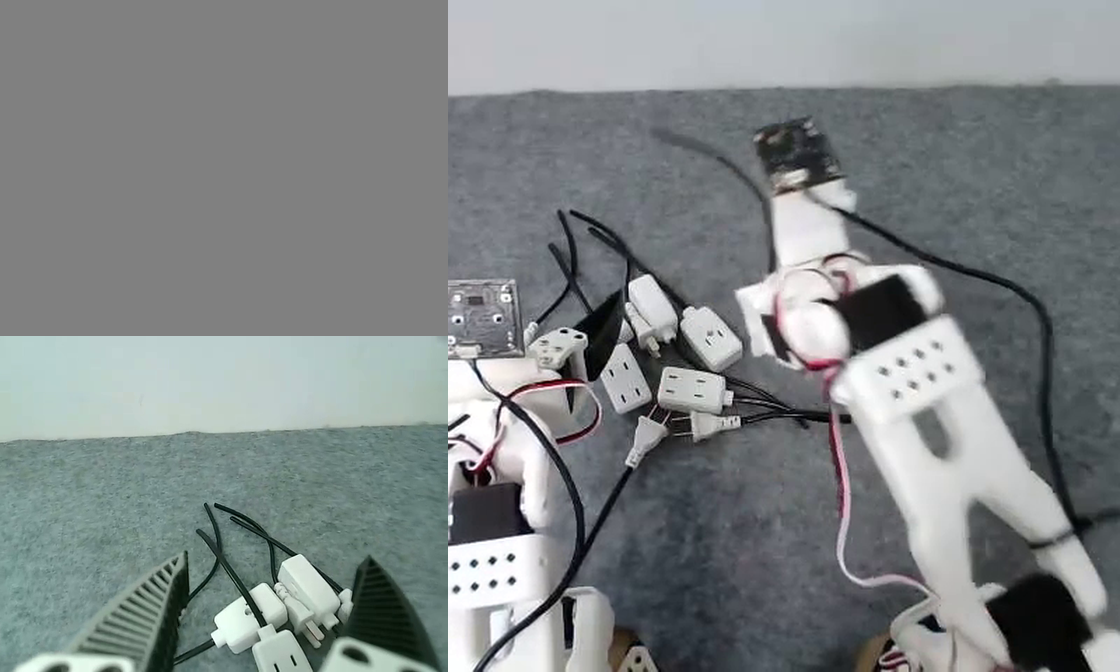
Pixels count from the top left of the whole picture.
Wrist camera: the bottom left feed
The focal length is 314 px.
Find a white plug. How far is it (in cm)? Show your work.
Position in the image: (308, 592)
Edges: (300, 600), (325, 579)
Span in pixels = sqrt((325 - 300)**2 + (600 - 579)**2) = 33 px
Real span ~ 2.4 cm
Distance from the camera = focal length * real span / span in pixels = 314 * 2.4 / 33 = 22.8 cm
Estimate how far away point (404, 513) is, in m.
0.274
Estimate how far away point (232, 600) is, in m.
0.240
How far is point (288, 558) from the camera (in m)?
0.259
